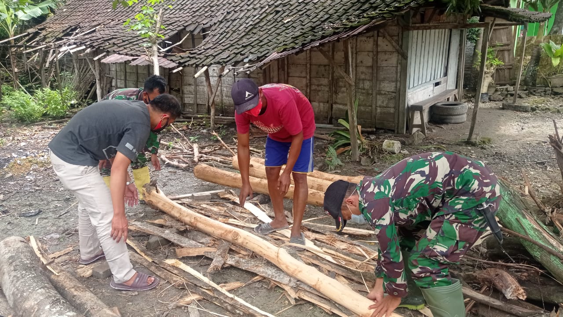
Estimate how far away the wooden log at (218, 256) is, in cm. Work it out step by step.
Edges: (225, 241), (212, 272)
True span: about 32.9 cm
Span in pixels = sqrt((225 - 212)^2 + (272 - 241)^2) = 34 px
Focal length: about 390 px
Distance from the camera = focal length * true span / span in pixels = 390 * 32.9 / 34 = 377.4 cm
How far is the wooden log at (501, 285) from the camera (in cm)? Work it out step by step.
Edges: (480, 271), (524, 300)
True span: about 39.8 cm
Span in pixels = sqrt((524 - 480)^2 + (300 - 271)^2) = 53 px
Distance from the camera = focal length * true span / span in pixels = 390 * 39.8 / 53 = 292.9 cm
